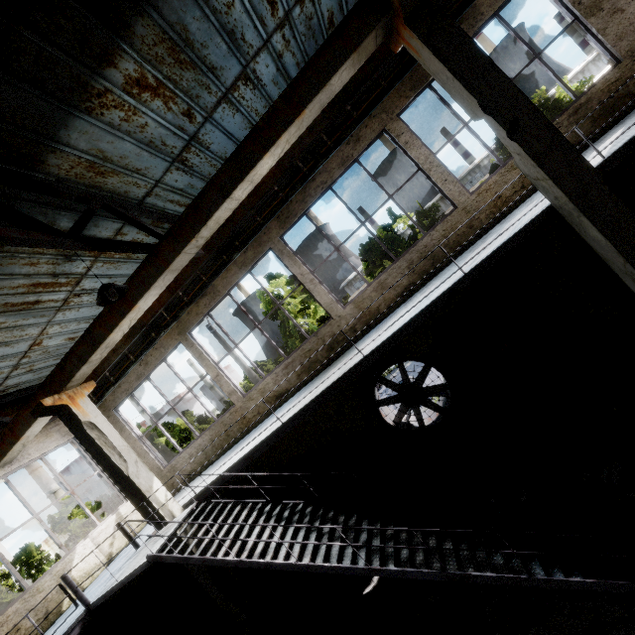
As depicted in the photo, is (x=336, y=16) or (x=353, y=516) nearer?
(x=353, y=516)

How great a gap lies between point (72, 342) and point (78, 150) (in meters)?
6.49

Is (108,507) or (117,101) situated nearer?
(117,101)

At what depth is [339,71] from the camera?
4.95 meters

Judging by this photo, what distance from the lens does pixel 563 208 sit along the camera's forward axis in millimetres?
4809

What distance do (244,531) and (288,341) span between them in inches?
859

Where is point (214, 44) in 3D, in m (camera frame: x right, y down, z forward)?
(-1.66, -4.42, 5.13)

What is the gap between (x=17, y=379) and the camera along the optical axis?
8805 mm

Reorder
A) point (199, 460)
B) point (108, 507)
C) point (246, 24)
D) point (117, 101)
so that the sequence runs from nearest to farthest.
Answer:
point (117, 101), point (246, 24), point (199, 460), point (108, 507)

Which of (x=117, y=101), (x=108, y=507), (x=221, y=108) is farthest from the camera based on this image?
(x=108, y=507)

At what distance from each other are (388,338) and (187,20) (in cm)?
581

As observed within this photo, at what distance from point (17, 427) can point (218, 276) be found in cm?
592

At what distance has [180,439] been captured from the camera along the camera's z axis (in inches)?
1722

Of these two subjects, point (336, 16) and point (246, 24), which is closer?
point (246, 24)

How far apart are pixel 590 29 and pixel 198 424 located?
50005 millimetres

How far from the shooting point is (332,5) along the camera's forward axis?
618 centimetres

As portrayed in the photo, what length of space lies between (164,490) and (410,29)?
9948 mm

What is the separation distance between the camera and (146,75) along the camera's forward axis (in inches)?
188

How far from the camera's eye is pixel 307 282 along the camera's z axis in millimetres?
8641

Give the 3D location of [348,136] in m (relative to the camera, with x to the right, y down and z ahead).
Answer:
(0.77, -4.46, 7.81)

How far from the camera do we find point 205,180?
25.2 feet

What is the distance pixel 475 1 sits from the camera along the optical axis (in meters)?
6.91

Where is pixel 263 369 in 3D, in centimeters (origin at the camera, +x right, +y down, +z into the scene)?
(-1216, 1171, 7138)
